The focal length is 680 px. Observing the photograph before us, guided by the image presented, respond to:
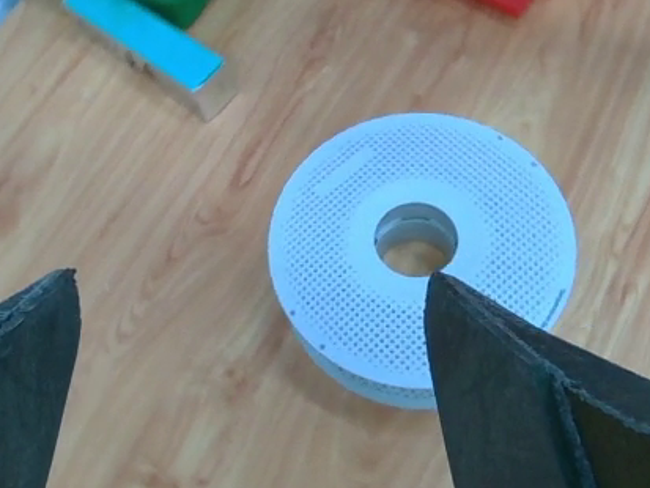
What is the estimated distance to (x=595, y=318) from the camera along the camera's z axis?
0.496m

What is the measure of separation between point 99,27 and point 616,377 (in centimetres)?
60.3

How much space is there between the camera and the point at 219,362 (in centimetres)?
51.0

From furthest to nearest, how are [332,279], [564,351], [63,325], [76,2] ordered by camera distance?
[76,2]
[332,279]
[63,325]
[564,351]

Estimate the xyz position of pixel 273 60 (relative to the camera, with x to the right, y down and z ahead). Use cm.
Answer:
(-4.9, -17.0, 62.1)

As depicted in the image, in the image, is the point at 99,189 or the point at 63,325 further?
the point at 99,189

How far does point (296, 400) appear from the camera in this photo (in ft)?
1.619

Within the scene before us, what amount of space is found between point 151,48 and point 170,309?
0.232m

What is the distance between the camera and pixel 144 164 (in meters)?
0.591

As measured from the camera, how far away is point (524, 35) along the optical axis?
1.972 feet

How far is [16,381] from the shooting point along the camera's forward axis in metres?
0.106

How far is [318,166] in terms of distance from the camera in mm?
493

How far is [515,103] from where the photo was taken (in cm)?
57.4

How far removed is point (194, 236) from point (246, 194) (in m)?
0.056

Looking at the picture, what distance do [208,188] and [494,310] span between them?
18.61 inches

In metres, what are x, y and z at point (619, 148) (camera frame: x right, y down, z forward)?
(0.227, -0.075, 0.547)

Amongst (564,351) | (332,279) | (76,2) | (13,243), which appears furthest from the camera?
(76,2)

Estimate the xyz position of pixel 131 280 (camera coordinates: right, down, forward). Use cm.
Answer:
(-15.9, 3.0, 54.6)

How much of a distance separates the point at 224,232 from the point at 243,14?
23.4 cm

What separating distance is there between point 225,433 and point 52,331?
0.384 m

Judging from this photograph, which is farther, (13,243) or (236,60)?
(236,60)

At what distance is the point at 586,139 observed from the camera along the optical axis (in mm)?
554
